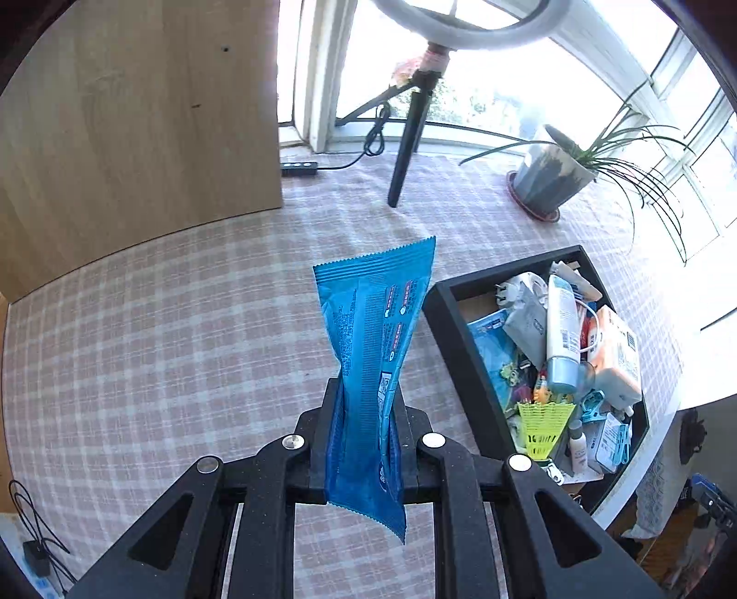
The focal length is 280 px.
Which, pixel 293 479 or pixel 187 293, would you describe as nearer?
pixel 293 479

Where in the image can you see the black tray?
(461, 341)

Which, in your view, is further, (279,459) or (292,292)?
(292,292)

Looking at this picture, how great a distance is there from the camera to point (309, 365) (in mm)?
248

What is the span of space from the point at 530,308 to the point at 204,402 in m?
0.334

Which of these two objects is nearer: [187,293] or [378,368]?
[378,368]

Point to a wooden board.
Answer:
(129, 129)

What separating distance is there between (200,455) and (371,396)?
0.204 m

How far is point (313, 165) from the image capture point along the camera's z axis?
0.334m

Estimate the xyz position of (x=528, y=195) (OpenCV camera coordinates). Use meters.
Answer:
(0.291, -0.209, 0.418)

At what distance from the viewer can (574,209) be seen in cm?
46.7

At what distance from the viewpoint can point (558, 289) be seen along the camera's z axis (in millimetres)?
284

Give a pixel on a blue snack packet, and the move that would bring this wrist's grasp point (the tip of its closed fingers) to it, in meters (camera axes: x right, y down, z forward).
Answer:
(376, 323), offset (0.003, -0.031, -0.037)

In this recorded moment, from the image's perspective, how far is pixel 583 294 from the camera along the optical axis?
1.028ft

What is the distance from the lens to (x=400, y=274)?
91 mm

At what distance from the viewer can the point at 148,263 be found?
0.819 ft

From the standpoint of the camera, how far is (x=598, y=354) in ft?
0.865

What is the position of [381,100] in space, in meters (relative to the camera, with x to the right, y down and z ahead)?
(0.020, -0.281, 0.302)

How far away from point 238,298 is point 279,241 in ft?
0.255

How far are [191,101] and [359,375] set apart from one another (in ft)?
0.940
